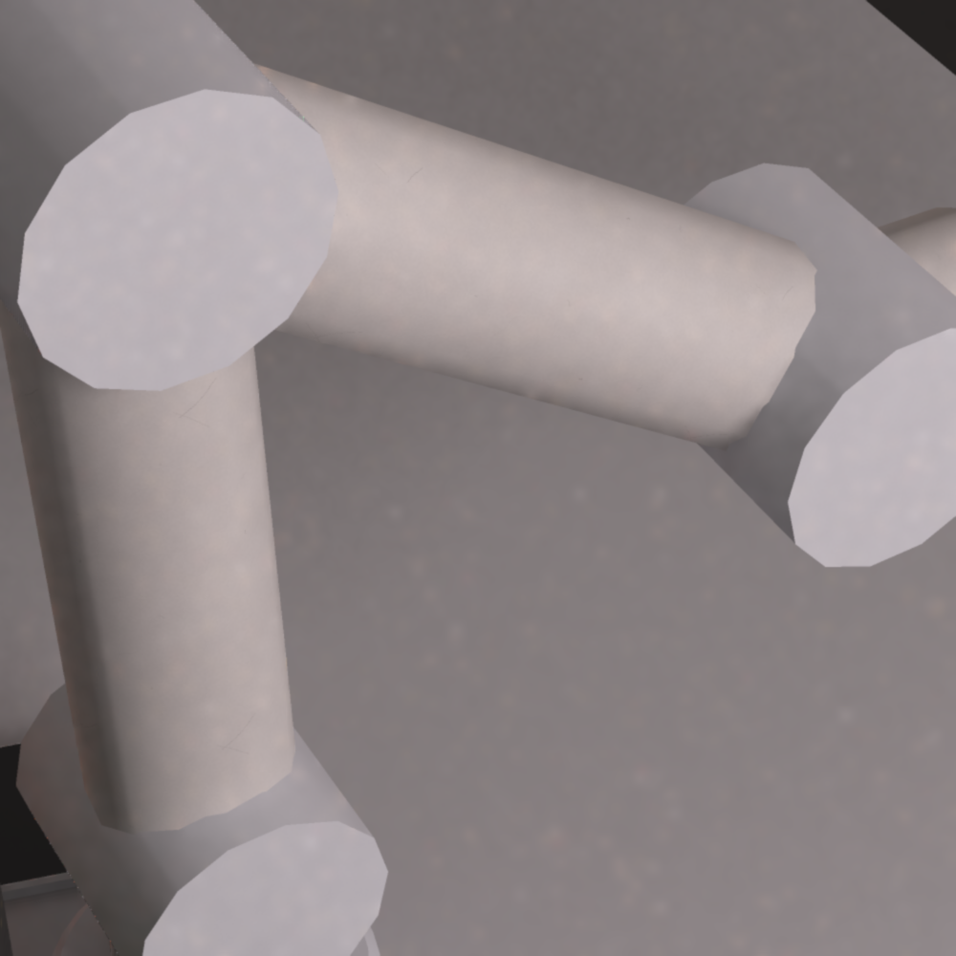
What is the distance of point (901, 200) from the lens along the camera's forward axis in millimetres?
1352

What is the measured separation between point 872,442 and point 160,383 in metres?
0.225

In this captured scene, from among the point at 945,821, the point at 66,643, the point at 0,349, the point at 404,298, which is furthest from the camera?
the point at 0,349

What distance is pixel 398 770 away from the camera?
3.521 ft

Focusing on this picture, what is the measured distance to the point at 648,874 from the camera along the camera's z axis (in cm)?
103.4

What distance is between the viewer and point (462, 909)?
1.022 metres

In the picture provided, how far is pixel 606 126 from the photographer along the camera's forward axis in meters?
1.399

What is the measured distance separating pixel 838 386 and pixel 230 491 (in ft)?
0.584

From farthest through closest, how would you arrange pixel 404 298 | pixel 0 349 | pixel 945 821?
1. pixel 0 349
2. pixel 945 821
3. pixel 404 298

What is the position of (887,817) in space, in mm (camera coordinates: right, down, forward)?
(156, 130, 1055)

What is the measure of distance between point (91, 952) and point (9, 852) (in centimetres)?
8.4

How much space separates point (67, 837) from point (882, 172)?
642mm

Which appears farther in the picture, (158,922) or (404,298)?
(158,922)

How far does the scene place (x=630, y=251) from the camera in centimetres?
77.9

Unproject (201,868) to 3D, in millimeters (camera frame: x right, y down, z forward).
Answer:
(-84, 119, 844)

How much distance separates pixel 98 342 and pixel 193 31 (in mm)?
82

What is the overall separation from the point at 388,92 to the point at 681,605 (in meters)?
0.398

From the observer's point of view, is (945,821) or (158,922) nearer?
(158,922)

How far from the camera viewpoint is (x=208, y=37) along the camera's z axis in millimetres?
696

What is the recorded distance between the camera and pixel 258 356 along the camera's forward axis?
4.140 ft

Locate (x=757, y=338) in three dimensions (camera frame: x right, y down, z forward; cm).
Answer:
(8.1, -4.1, 80.5)

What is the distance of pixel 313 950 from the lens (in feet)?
2.943

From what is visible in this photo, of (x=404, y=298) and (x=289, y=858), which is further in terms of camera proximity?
(x=289, y=858)
